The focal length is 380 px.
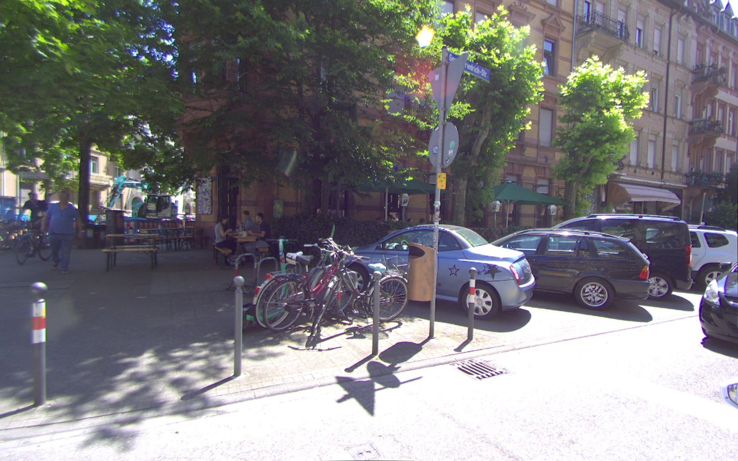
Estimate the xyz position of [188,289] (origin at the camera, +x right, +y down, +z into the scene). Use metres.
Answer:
(-3.31, 0.98, 6.81)

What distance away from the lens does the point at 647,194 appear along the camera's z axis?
23280mm

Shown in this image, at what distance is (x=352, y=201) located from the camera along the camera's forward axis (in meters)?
15.3

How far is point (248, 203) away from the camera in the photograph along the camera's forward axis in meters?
14.1

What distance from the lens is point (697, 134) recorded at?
27.3 meters

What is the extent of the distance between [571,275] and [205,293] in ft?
22.8

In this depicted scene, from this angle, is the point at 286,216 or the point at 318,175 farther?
the point at 286,216

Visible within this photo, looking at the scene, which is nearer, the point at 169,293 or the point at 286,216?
the point at 169,293

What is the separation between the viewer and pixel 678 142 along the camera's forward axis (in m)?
27.4

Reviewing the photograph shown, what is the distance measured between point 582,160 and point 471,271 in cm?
1184

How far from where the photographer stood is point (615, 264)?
7336 mm

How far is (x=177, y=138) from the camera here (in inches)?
333

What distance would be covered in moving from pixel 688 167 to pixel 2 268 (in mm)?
38021

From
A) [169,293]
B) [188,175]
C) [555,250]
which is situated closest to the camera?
[169,293]

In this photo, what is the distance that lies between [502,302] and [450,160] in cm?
256

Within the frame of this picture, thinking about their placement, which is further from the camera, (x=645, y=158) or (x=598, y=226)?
(x=645, y=158)

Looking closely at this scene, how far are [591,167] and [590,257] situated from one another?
975cm

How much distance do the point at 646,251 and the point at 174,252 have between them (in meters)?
12.9

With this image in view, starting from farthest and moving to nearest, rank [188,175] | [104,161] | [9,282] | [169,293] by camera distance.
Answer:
1. [104,161]
2. [188,175]
3. [9,282]
4. [169,293]

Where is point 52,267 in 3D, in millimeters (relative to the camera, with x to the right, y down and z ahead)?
(-7318, 768, 8683)

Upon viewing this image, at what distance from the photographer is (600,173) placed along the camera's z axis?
1508 cm

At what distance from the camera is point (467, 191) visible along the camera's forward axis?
1417cm

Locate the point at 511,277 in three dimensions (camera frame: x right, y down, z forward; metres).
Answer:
(2.25, 0.69, 6.09)
